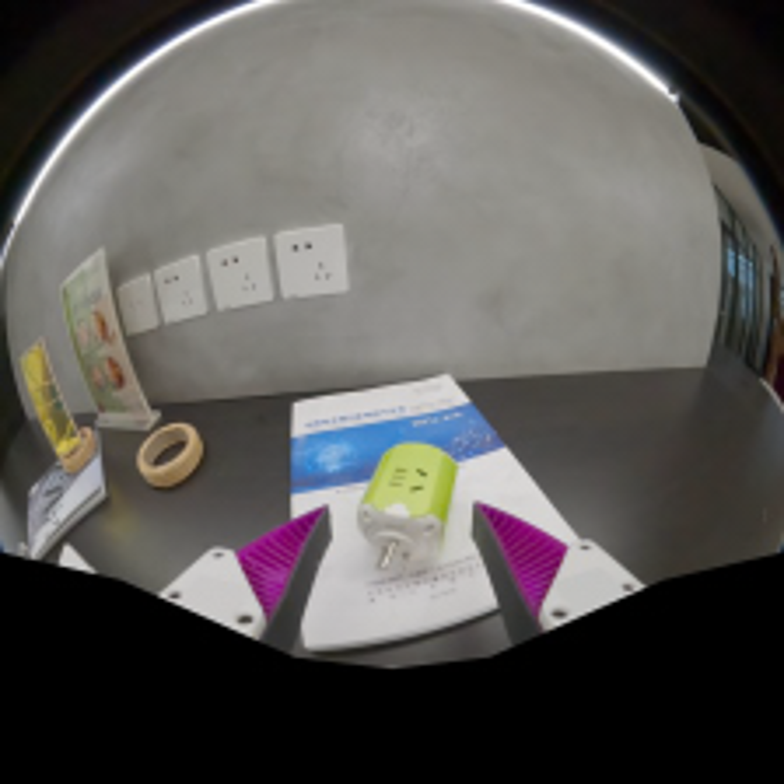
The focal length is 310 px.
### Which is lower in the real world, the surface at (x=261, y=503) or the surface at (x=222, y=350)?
the surface at (x=261, y=503)

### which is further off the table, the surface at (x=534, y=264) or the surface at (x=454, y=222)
the surface at (x=454, y=222)

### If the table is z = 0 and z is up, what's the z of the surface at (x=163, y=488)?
approximately 0.0 cm

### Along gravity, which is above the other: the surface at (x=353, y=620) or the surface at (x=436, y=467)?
the surface at (x=436, y=467)

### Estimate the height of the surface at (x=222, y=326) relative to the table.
approximately 12.2 cm

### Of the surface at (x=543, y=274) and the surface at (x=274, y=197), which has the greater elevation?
the surface at (x=274, y=197)

